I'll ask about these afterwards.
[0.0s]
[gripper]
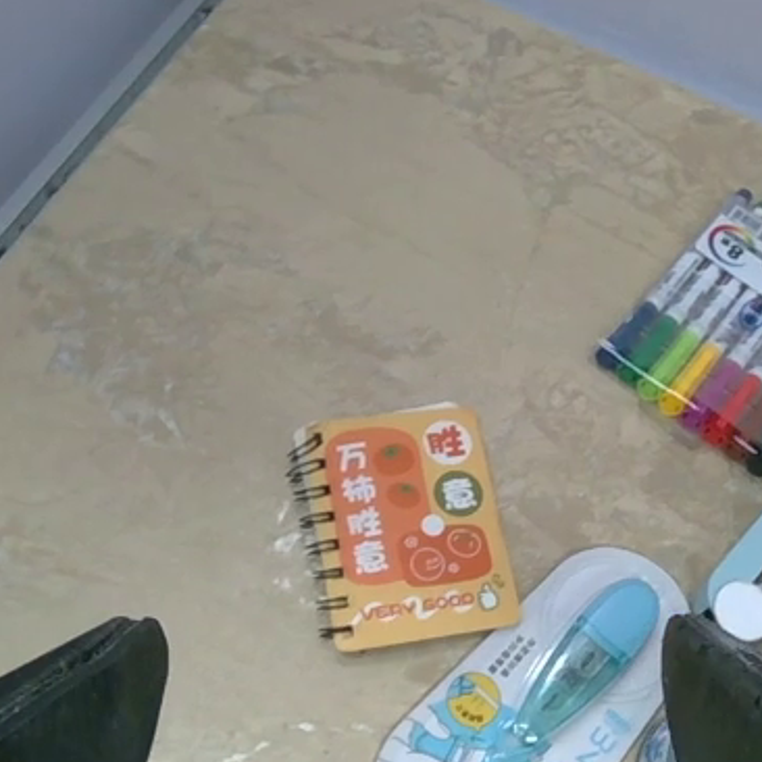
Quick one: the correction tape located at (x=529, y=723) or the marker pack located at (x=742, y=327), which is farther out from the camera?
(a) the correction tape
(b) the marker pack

b

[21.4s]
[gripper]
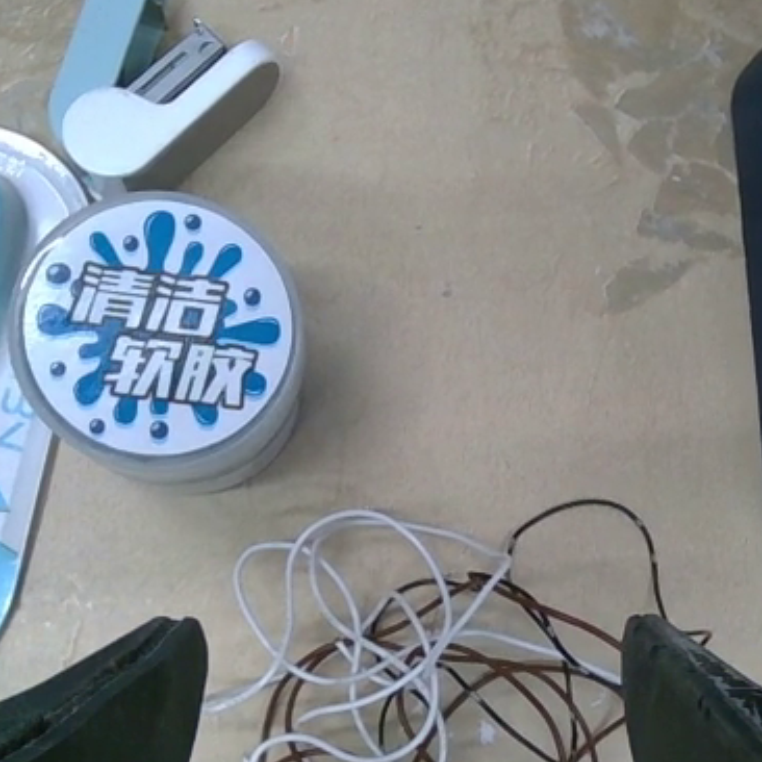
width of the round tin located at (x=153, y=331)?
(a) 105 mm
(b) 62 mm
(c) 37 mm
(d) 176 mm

b

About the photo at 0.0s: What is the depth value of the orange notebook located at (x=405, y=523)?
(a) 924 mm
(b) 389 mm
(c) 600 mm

b

